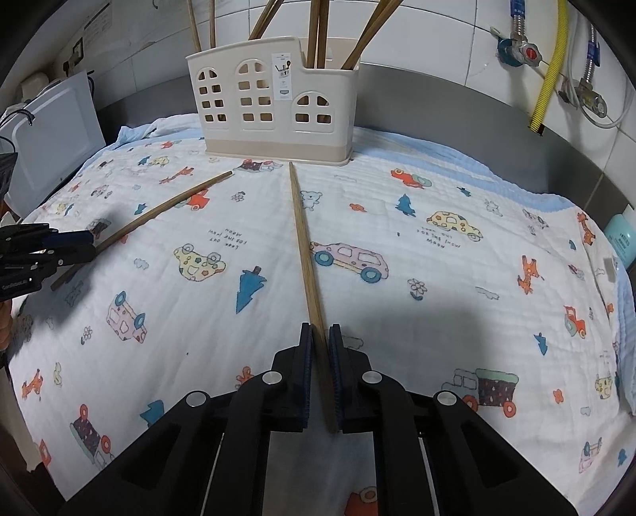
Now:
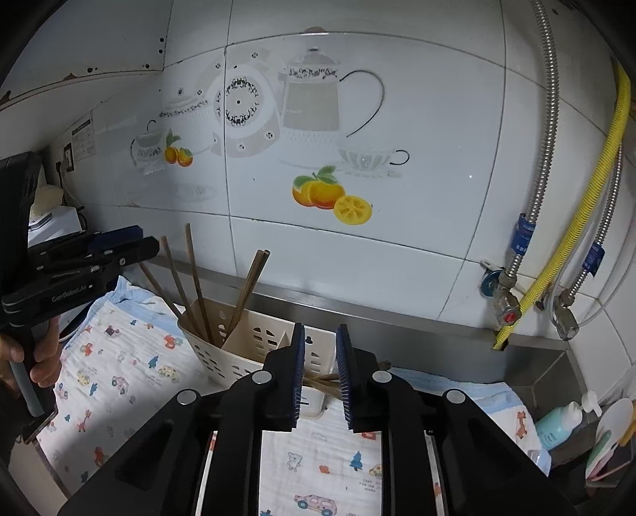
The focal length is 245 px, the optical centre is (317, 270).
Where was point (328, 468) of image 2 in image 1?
[363, 207]
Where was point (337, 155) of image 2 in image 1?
out of view
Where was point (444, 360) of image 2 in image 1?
[481, 135]
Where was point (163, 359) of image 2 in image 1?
[156, 156]
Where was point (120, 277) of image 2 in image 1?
[123, 127]
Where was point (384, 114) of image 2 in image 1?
out of view
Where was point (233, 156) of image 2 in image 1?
out of view
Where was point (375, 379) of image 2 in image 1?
on the gripper
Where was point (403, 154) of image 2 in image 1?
out of view
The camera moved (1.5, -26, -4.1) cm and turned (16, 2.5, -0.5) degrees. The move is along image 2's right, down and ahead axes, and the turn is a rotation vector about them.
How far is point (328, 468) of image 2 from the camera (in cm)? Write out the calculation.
Same point in image 1: (363, 207)
Lens distortion: too large to triangulate
Depth: about 24.7 cm
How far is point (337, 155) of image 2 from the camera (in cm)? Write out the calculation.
Same point in image 1: out of view, so can't triangulate
Depth: about 25.3 cm
